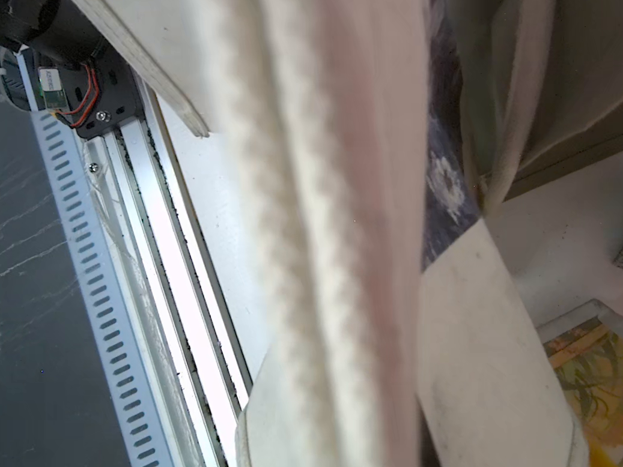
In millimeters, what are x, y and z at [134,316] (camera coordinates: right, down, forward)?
(-167, 73, 452)

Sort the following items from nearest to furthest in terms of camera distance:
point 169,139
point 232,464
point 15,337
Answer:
point 232,464 → point 169,139 → point 15,337

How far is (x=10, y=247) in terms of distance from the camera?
49.7 centimetres

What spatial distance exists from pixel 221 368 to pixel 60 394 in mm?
165

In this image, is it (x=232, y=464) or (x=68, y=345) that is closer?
(x=232, y=464)

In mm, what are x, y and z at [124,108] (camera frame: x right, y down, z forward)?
(-187, -123, 453)

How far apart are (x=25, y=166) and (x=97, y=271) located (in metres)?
0.137

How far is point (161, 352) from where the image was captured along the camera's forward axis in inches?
17.47

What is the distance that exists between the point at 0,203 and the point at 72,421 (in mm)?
225

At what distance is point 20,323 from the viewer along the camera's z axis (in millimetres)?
490

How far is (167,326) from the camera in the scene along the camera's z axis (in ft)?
1.455

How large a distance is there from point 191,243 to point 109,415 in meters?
0.171

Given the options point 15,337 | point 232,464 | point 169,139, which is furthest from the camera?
point 15,337

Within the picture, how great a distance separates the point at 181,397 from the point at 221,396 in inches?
1.53

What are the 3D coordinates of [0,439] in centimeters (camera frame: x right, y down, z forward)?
(-29.5, 18.4, 49.1)

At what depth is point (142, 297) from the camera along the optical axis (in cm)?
44.9

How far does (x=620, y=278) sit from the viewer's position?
32.3 centimetres

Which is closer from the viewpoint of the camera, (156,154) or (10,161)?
(156,154)

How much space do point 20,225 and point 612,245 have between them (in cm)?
59.4

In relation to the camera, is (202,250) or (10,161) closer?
(202,250)

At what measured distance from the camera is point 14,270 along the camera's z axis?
0.495 metres

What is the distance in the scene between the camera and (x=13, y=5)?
1.244 feet

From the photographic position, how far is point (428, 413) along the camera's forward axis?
0.306ft
